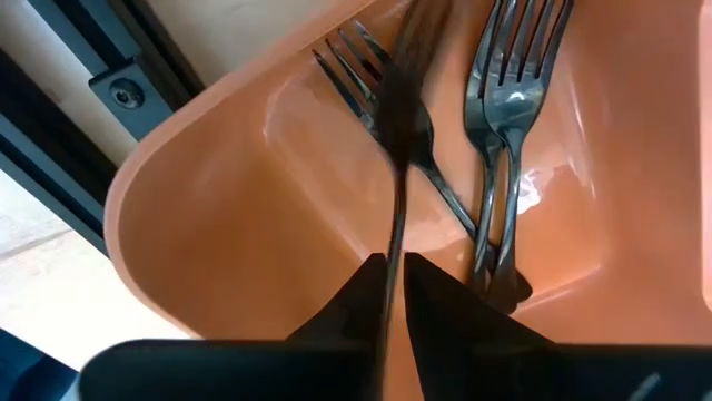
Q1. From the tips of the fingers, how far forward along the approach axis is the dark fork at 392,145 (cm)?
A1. 5.5 cm along the approach axis.

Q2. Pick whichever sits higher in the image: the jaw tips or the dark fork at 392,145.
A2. In the image, the dark fork at 392,145 appears higher than the jaw tips.

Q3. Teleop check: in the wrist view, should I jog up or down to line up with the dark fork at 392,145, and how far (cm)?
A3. Around 2.7 cm up, I think.

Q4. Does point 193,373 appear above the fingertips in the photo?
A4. No.

